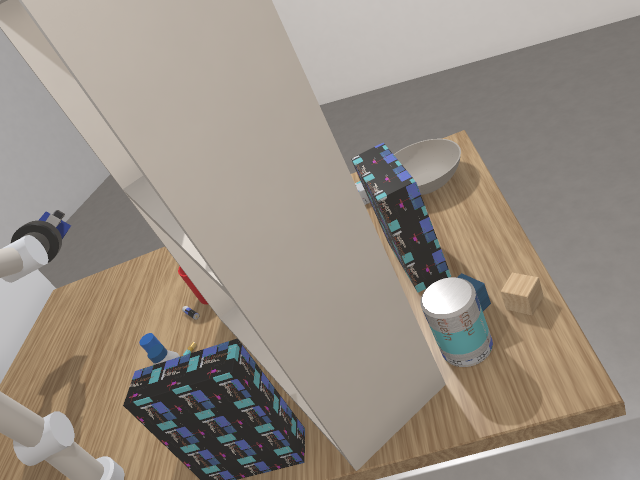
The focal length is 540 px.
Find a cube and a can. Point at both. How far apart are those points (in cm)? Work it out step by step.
Cube: pixel (522, 293), depth ~ 75.9 cm
Can: pixel (457, 321), depth ~ 69.4 cm
Offset across the image ~ 11.2 cm
Depth offset = 75.9 - 69.4 = 6.5 cm
Total distance = sqrt(offset across the image**2 + depth offset**2) = sqrt(11.2**2 + 6.5**2) = 12.9 cm
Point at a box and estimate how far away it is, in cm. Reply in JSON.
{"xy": [402, 215], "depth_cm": 81.5}
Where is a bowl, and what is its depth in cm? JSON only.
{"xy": [430, 162], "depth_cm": 116.9}
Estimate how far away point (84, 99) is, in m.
0.802
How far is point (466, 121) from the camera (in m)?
2.964
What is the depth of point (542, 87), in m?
2.910
